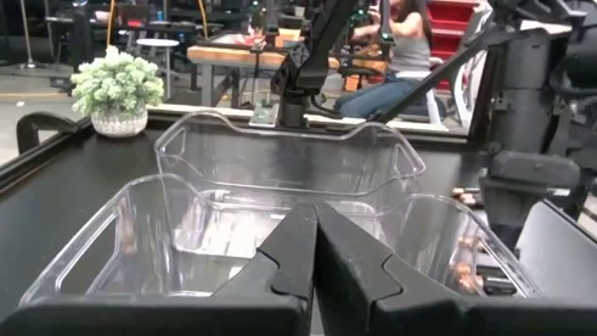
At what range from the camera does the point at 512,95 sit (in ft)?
1.23

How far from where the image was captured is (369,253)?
0.07 metres

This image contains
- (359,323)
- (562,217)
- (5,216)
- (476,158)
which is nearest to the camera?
(359,323)

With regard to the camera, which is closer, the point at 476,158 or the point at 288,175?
the point at 288,175

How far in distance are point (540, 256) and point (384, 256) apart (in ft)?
1.68

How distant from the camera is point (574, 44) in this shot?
341mm

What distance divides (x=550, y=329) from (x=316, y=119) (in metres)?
0.82

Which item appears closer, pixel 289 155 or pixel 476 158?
pixel 289 155

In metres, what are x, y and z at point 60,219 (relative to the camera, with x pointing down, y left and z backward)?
(0.064, 0.295, -0.470)

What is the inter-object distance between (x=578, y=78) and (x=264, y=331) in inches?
16.00

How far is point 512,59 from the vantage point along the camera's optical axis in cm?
37.1

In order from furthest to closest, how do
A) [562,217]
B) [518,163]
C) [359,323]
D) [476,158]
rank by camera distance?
1. [476,158]
2. [562,217]
3. [518,163]
4. [359,323]

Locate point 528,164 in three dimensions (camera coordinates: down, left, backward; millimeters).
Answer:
(-3, -203, -358)

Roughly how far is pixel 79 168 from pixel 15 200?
0.12 metres

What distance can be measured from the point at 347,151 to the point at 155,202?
0.946 feet

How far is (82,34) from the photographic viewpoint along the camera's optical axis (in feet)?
9.05

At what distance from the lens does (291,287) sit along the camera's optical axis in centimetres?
6.2

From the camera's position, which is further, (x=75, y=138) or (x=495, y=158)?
(x=75, y=138)

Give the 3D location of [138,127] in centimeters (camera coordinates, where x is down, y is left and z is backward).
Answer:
(-8.0, 31.8, -75.7)

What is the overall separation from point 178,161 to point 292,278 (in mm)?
416

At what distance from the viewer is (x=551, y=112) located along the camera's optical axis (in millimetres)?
366

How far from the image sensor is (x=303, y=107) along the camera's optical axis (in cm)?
76.0

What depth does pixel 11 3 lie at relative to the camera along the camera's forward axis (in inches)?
140.36
